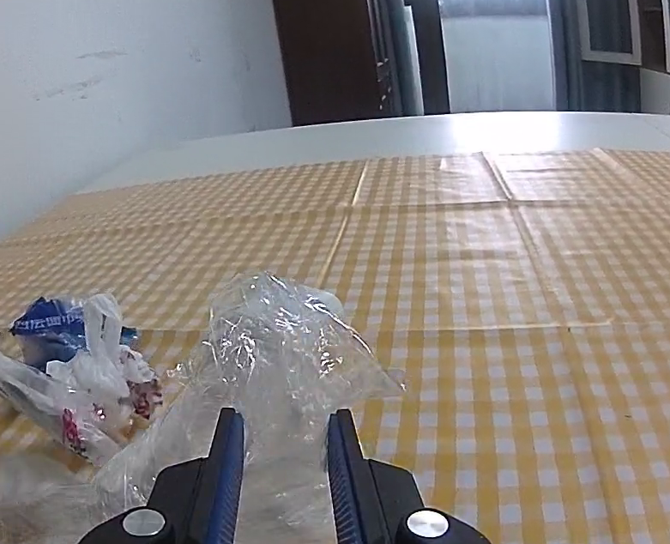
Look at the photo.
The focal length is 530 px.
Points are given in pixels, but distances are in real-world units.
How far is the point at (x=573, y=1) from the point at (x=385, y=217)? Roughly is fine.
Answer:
Roughly 308 centimetres
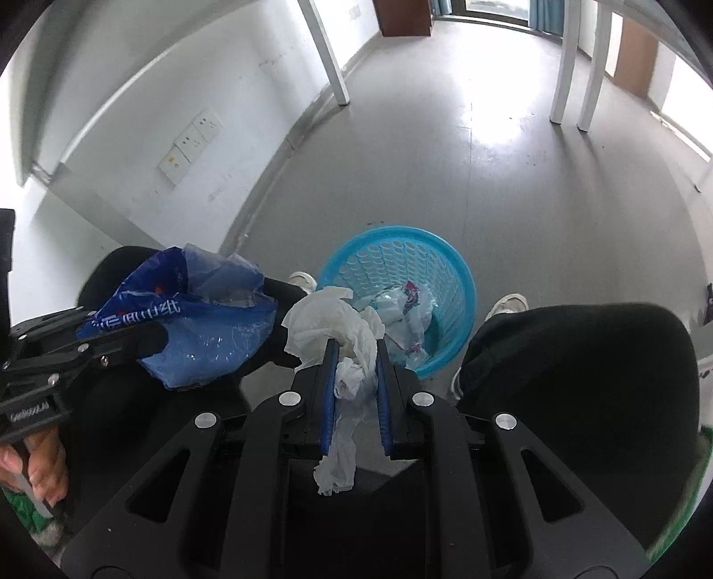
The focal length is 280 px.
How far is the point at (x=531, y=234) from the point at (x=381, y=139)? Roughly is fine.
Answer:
Roughly 65 centimetres
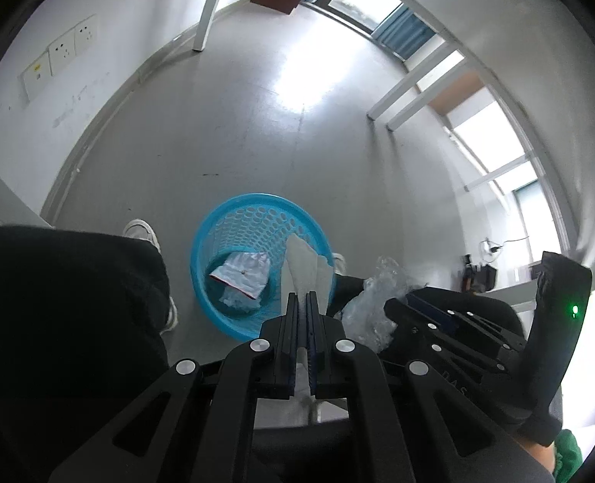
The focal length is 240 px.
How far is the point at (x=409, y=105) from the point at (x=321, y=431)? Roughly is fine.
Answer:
Roughly 144 centimetres
